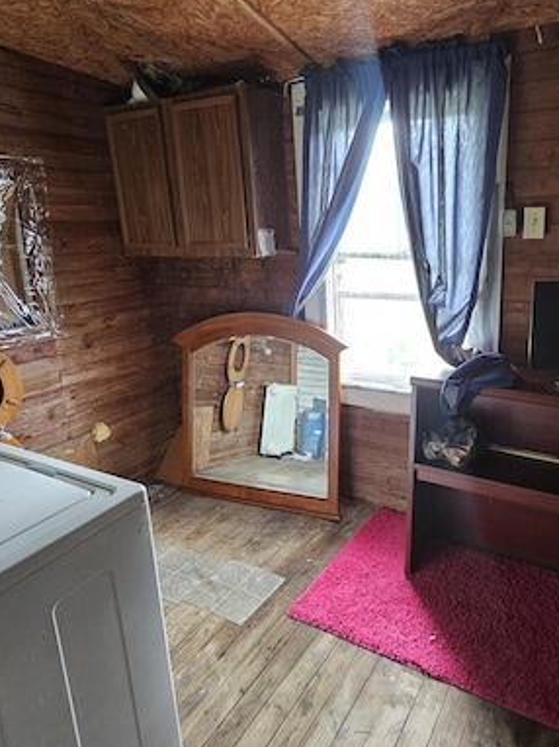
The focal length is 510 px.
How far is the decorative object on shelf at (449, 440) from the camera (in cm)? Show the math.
Endpoints: (421, 444), (478, 444)
Physical span ≈ 23.5 cm
Span in the image = 478 − 421 = 57 px
Distance from the camera = focal length × physical span ÷ span in the image = 510 × 23.5 ÷ 57 = 210.3 cm
